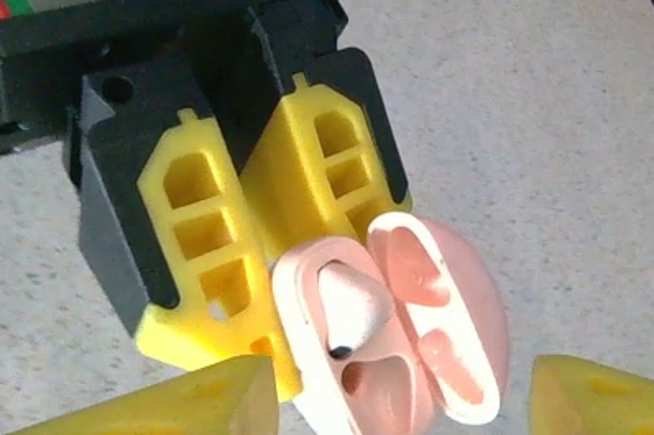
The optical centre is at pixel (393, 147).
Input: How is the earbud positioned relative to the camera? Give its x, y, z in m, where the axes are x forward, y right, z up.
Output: [0.124, -0.007, -0.030]
